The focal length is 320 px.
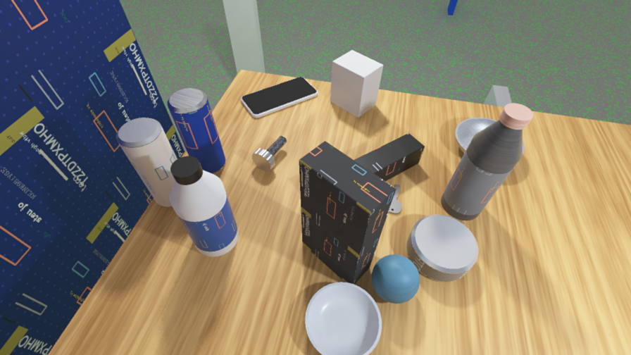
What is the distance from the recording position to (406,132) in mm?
596

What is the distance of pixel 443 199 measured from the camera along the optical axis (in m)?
0.488

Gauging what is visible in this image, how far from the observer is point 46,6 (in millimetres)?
532

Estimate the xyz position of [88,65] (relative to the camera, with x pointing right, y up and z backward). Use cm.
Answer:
(-44.3, 21.9, -62.8)

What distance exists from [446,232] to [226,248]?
293mm

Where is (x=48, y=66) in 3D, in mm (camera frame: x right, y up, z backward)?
(-459, 190, -553)

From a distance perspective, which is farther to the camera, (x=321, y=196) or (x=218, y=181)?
(x=218, y=181)

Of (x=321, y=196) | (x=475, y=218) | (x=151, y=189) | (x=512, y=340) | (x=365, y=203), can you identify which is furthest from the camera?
(x=475, y=218)

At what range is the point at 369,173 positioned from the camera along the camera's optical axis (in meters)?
0.303

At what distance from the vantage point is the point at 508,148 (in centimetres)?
37.1

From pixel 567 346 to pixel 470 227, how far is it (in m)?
0.168

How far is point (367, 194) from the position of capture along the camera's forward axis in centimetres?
28.8

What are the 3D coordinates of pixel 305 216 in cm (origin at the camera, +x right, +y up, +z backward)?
(-1.1, -4.6, -38.3)

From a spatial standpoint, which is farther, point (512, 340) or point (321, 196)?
point (512, 340)

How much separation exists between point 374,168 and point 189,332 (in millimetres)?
323

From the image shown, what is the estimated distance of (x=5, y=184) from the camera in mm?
519

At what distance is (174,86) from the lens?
2099mm

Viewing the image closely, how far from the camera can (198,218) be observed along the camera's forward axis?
14.22 inches

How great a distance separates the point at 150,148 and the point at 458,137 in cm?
48.4

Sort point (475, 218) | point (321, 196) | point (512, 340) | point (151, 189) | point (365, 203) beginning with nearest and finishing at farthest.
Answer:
1. point (365, 203)
2. point (321, 196)
3. point (512, 340)
4. point (151, 189)
5. point (475, 218)

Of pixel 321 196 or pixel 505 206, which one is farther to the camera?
pixel 505 206

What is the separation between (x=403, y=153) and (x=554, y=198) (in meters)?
0.246

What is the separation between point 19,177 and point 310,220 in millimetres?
518
